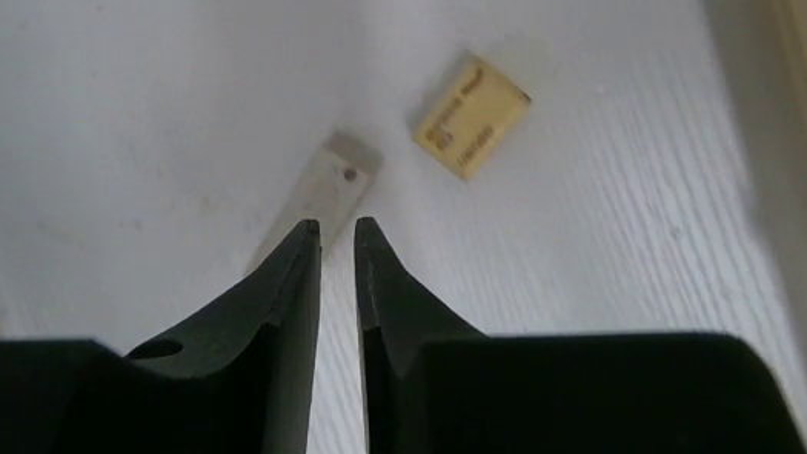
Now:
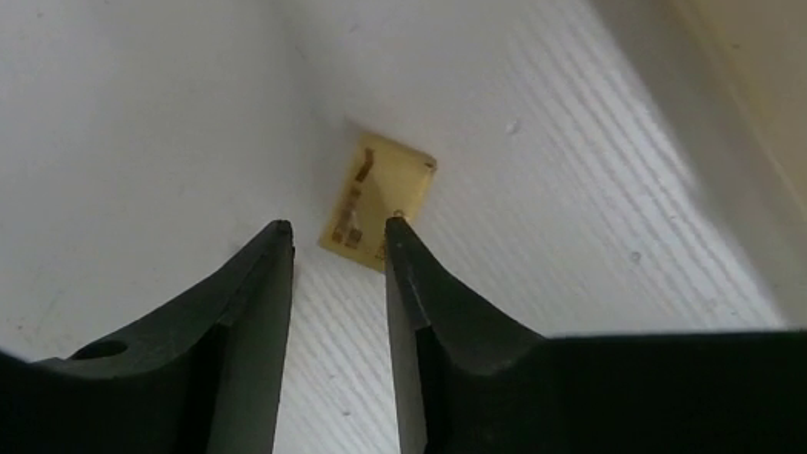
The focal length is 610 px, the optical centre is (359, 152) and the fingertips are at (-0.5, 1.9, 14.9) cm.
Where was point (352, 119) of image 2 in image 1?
[470, 45]
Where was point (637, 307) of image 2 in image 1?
[664, 279]
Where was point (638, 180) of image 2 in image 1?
[698, 165]
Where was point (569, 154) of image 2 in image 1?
[644, 127]
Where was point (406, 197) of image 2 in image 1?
[500, 115]
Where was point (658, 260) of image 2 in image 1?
[695, 241]
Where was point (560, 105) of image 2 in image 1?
[650, 84]
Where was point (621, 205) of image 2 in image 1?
[677, 183]
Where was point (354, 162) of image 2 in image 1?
[463, 77]
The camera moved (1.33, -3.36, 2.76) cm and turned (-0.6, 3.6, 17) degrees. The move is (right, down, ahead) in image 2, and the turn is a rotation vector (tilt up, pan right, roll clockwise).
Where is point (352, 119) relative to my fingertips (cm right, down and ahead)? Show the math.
Same point in image 1: (470, 45)
Lens distortion: small
Without the rotation = (470, 45) rotated by (0.6, -3.6, -17) degrees = (395, 17)
Parallax in y = 17 - 119 = -102 px
Pixels from centre = 17 - 152 = -135 px
Depth = (focal length * move down - pixels from centre * move ahead) / parallax = (610 * (-3.36) - (-135) * 2.76) / (-102) = (-2049.6 - (-372.6)) / (-102) = -1677 / (-102) = 16.4 cm
Right of the camera = (x - centre x) * depth / focal length = (352 - 359) * 16.4 / 610 = -0.2 cm
Down from the camera = (y - centre y) * depth / focal length = (119 - 152) * 16.4 / 610 = -0.9 cm
Offset = (right, down, depth) - fingertips = (-0.2, -0.9, 16.4) - (-0.5, 1.9, 14.9) = (0.3, -2.8, 1.5) cm
Would closing now pinch that exact spot? no
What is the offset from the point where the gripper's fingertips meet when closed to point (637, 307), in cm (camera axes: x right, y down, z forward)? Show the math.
Same point in image 1: (664, 279)
Lens distortion: small
Without the rotation = (664, 279) rotated by (0.6, -3.6, -17) degrees = (639, 183)
Parallax in y = 183 - 307 = -124 px
Pixels from centre = 183 - 152 = 31 px
Depth = (focal length * move down - pixels from centre * move ahead) / parallax = (610 * (-3.36) - 31 * 2.76) / (-124) = (-2049.6 - 85.56) / (-124) = -2135.16 / (-124) = 17.2 cm
Right of the camera = (x - centre x) * depth / focal length = (637 - 359) * 17.2 / 610 = 7.8 cm
Down from the camera = (y - centre y) * depth / focal length = (307 - 152) * 17.2 / 610 = 4.4 cm
Offset = (right, down, depth) - fingertips = (7.8, 4.4, 17.2) - (-0.5, 1.9, 14.9) = (8.3, 2.5, 2.3) cm
Would closing now pinch that exact spot? no
